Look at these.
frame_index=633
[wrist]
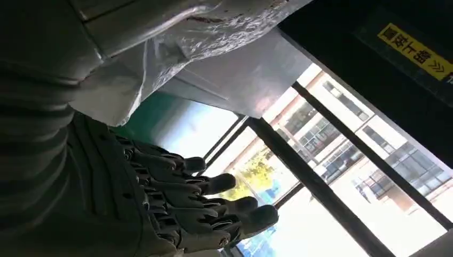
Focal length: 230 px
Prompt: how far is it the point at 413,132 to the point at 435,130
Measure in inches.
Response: 0.8

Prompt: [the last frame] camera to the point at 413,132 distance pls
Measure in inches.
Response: 11.0

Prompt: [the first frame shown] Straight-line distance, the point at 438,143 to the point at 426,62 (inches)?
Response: 3.9

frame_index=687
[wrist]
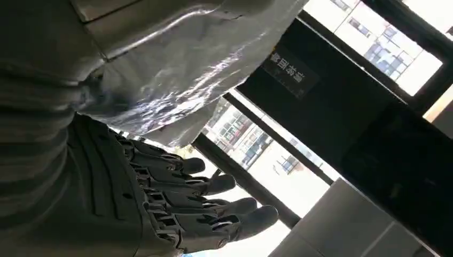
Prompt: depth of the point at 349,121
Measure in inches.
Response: 13.4

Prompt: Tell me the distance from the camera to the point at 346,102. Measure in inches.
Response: 13.5

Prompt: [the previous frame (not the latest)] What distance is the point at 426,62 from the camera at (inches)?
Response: 10.9

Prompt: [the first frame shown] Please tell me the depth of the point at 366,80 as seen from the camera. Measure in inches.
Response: 12.0

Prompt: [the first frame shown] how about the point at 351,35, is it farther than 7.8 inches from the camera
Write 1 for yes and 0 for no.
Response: 1

